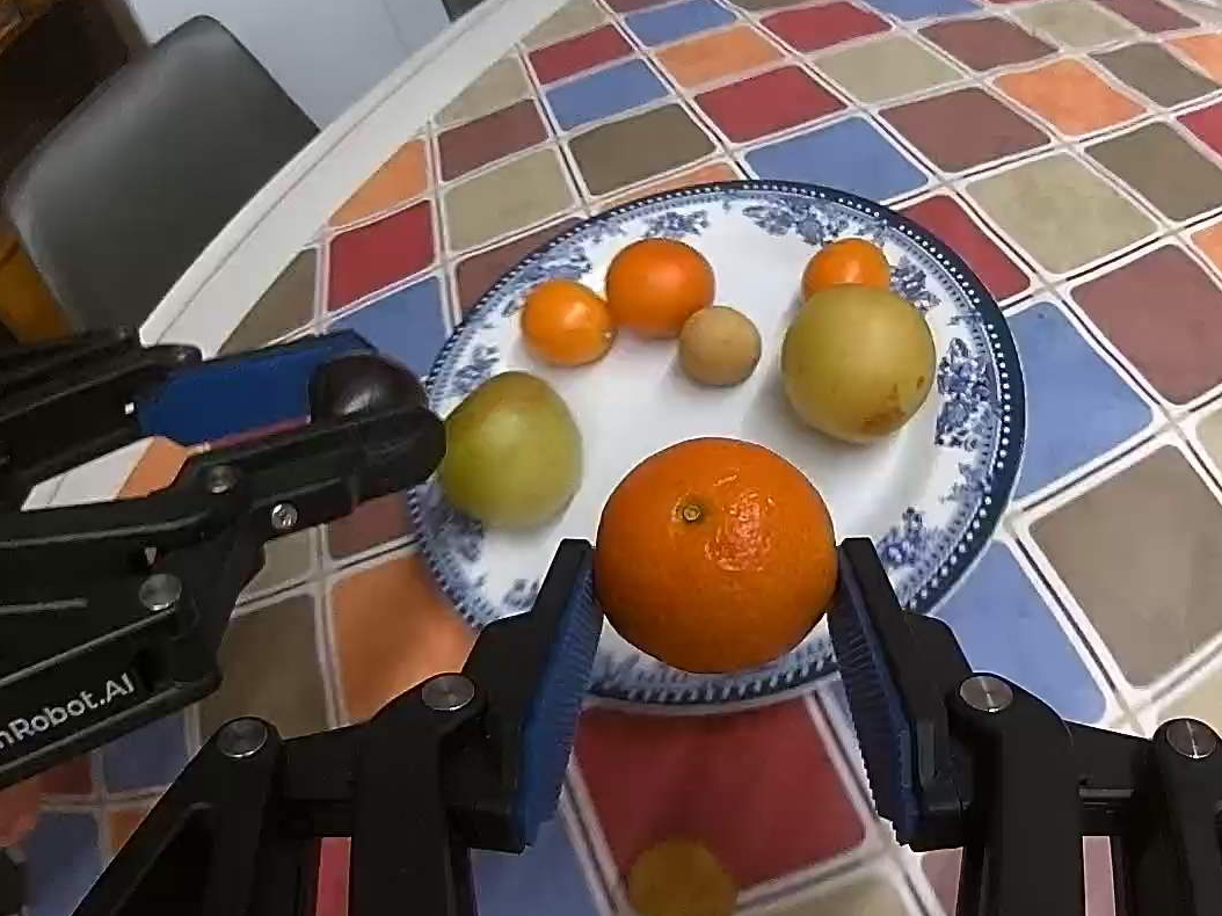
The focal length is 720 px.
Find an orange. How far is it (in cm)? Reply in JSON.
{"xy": [713, 543], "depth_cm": 10.2}
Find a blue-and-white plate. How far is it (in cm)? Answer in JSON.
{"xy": [925, 491], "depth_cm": 20.6}
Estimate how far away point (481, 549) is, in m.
0.220
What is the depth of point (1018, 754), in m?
0.063
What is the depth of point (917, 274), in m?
0.260
